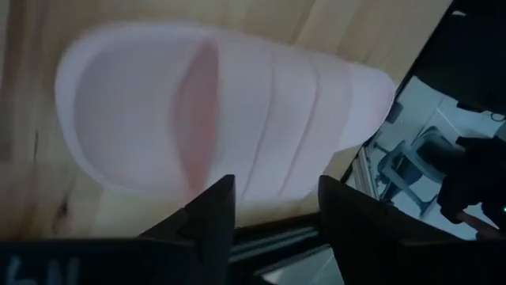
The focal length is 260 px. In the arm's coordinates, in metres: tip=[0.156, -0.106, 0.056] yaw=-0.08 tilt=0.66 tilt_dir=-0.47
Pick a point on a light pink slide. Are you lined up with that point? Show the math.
Light pink slide: pixel (238, 108)
Where the gripper would land if lowered vertically: (240, 155)
Error right in the picture ~ 0.001 m
Error up in the picture ~ 0.026 m
Picture right, in the arm's axes = (cos(yaw), sin(yaw)) = (cos(-0.08), sin(-0.08)) = (0.997, -0.080)
Picture up, in the arm's axes = (-sin(yaw), cos(yaw)) = (0.080, 0.997)
Move = error right * picture right + error up * picture up = 0.001 * (0.997, -0.080) + 0.026 * (0.080, 0.997) = (0.003, 0.026) m
Goal = tip + move = (0.156, -0.106) + (0.003, 0.026) = (0.159, -0.080) m
Length of the move = sqrt(0.003**2 + 0.026**2) = 0.026 m
Lined up (within 0.02 m)? 0.026 >= 0.02, so no
